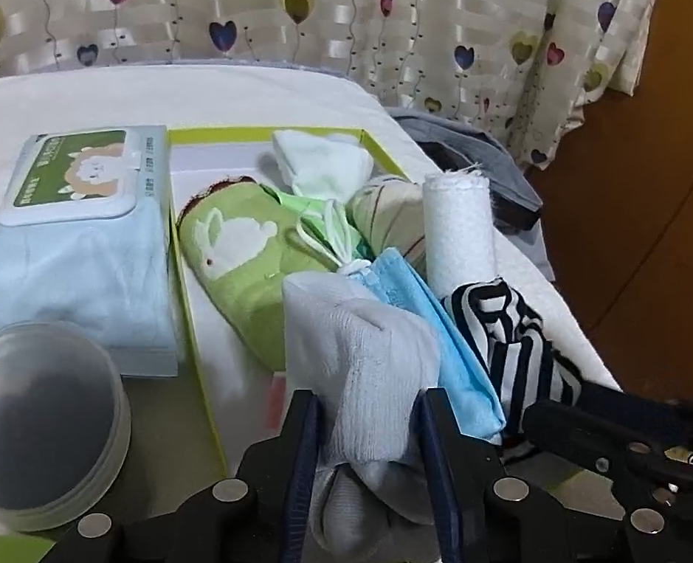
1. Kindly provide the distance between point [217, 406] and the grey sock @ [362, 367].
0.102 m or so.
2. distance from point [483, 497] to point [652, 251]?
About 0.942 m.
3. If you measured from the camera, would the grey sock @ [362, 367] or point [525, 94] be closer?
Pretty sure it's the grey sock @ [362, 367].
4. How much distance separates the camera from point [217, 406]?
Its depth is about 0.184 m.
